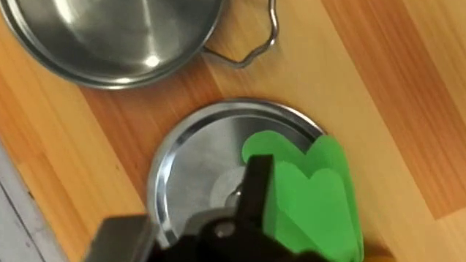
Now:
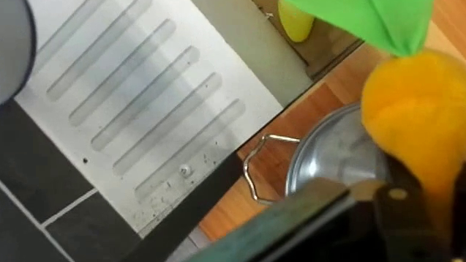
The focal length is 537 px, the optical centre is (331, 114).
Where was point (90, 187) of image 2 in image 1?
out of view
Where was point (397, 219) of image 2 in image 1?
on the gripper
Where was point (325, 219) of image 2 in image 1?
on the gripper
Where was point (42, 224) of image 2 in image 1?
out of view
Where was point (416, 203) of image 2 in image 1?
on the gripper
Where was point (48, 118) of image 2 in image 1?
out of view
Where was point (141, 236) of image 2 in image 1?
out of view
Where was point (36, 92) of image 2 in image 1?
out of view
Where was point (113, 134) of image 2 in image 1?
out of view
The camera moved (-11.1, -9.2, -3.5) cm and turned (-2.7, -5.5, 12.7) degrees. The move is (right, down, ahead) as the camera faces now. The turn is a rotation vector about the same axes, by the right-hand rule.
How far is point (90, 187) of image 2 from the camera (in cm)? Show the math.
Same point in image 1: out of view, so can't triangulate
Estimated depth ≈ 30.6 cm
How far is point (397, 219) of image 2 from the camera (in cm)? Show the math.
Same point in image 1: it moves with the camera, so can't triangulate
Estimated depth ≈ 11.4 cm
